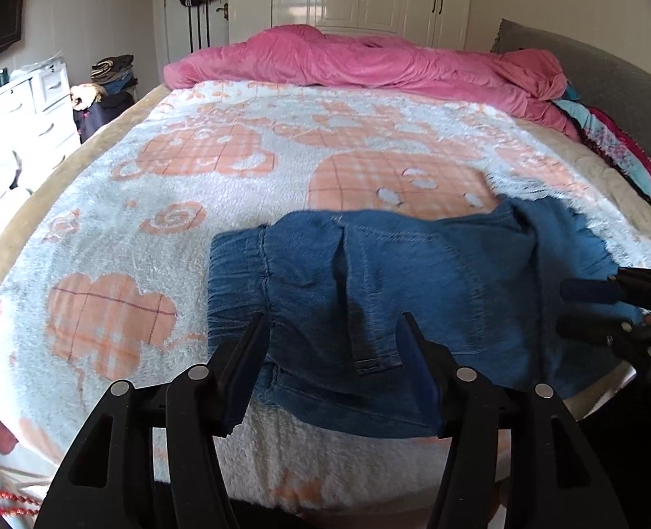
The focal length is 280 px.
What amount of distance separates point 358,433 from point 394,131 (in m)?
0.460

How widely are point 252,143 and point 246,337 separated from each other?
0.351 meters

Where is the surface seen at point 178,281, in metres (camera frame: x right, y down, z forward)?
(-0.115, 0.014, 0.198)

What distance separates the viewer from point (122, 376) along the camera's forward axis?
0.469 feet

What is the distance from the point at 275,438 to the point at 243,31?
2828mm

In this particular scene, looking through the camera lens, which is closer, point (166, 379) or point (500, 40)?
point (166, 379)

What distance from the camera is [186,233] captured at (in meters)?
0.238

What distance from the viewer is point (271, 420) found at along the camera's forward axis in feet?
0.469

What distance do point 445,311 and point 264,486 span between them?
160 millimetres

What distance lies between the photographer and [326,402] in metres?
0.124

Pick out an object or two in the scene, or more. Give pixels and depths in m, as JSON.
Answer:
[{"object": "bed", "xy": [172, 189], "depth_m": 0.287}, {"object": "pink quilt", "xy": [376, 62], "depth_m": 0.680}]

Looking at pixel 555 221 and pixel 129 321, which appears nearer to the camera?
pixel 129 321

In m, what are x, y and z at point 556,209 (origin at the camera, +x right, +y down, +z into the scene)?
(0.298, -0.067, 0.265)

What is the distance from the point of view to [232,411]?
0.068 m

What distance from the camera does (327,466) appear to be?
0.132m

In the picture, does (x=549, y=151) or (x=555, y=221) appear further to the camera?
(x=549, y=151)

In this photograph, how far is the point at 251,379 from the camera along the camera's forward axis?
0.087 m

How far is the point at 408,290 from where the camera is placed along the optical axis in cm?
17.0
